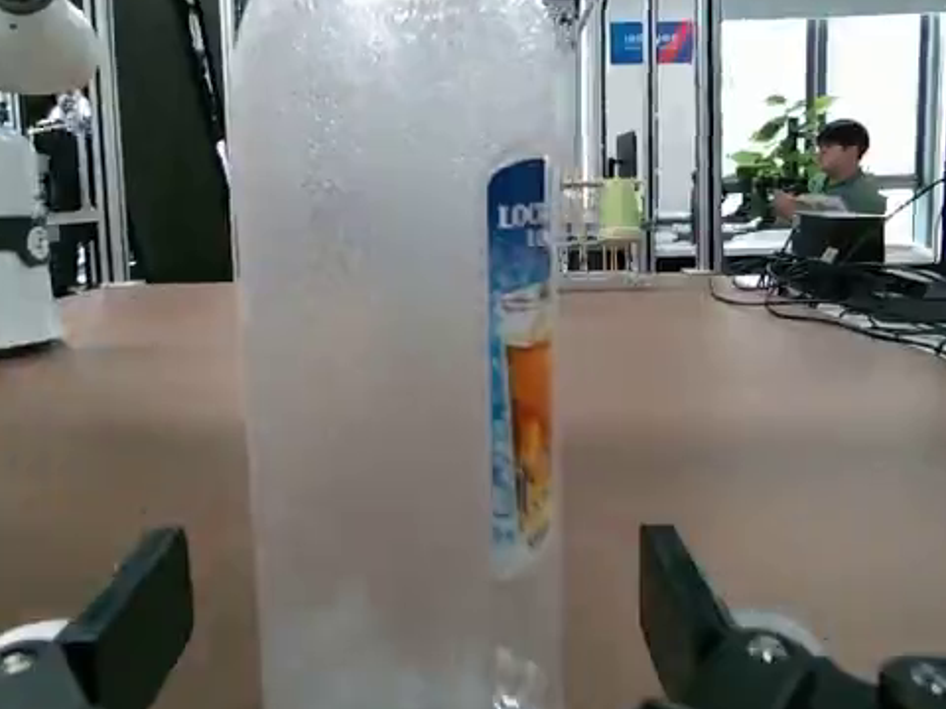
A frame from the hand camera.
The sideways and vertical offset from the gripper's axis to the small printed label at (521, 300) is 22 millimetres right and 43 millimetres up.
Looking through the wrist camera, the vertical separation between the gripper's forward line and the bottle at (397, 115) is 86 millimetres up.
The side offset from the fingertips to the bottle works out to 6 millimetres left.
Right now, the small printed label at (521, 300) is 59 millimetres from the gripper tips.
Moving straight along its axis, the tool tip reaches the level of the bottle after 25 millimetres.
